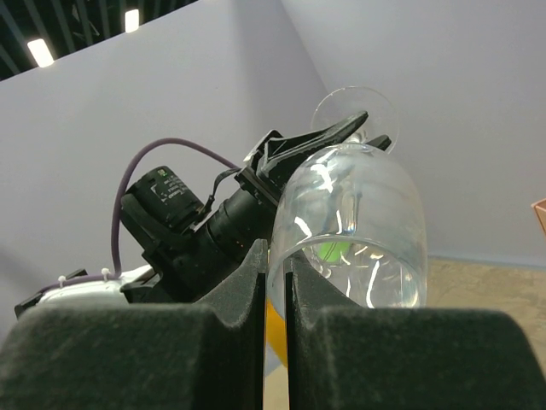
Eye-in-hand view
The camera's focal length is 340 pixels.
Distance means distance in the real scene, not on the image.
the spot at pixel 97,375 → the spot at pixel 417,157 length: 90.3cm
Distance (the spot at pixel 467,26, the spot at pixel 53,259): 97.1cm
viewer distance to the spot at pixel 417,157: 84.3cm
distance camera to the spot at pixel 405,117: 80.8cm
the spot at pixel 348,77 distance to camera: 89.4cm
